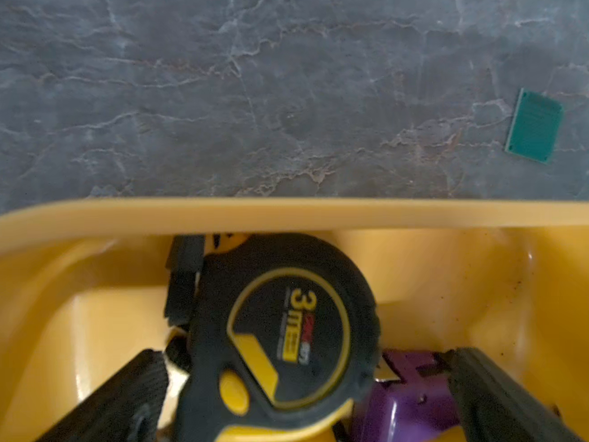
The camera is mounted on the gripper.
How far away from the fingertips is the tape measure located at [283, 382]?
0.7 centimetres
